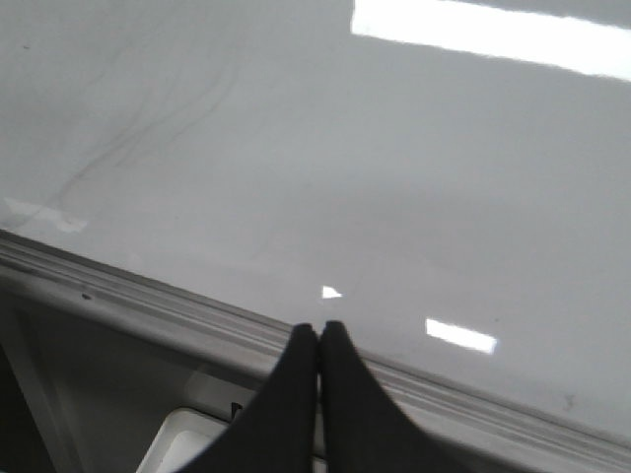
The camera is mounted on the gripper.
(1) Which image half, right or left, should the arm drop a lid in so it shares a side with the rail located at column 119, row 297?
Solution: left
(2) From the camera's view, which side of the rail located at column 119, row 297, left or right, is nearer to the gripper?
Solution: right
(3) Is a right pan the correct fix for the board located at column 444, row 197 being off-centre?
Solution: yes
